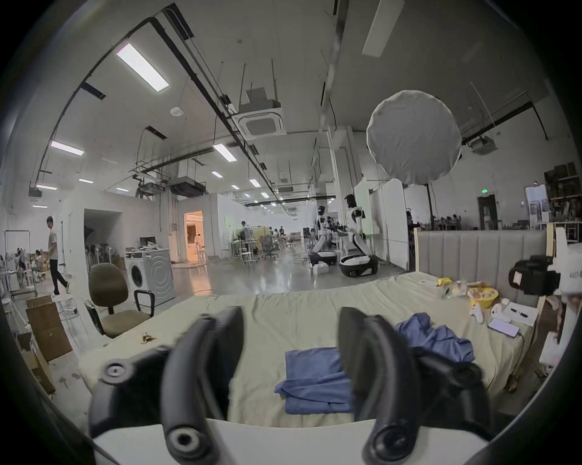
how far away is the spot at pixel x=155, y=156 from the camera in this shot
Use m. Roughly 5.91 m.
Checking: how far is the spot at pixel x=280, y=141 from my camera right now, in m? Roughly 7.08 m.
Report the point-to-point distance between the spot at pixel x=280, y=141 and the spot at pixel x=268, y=324. Use m. Roughly 7.83 m.
Give the depth of the spot at pixel x=291, y=154 relative to the camera. Use m. Roughly 8.15 m.
Give an estimate of the distance between the spot at pixel x=155, y=156 and the spot at pixel x=154, y=192. Use m. Roughly 1.82 m.
how far away is the spot at pixel x=156, y=325 from the camera in this shot
Use m. Roughly 0.68 m.
Say the depth of the spot at pixel x=268, y=324. Use m. Roughly 0.77 m.
The spot at pixel x=145, y=225 is how far from the camera, in m? Roughly 5.68 m.
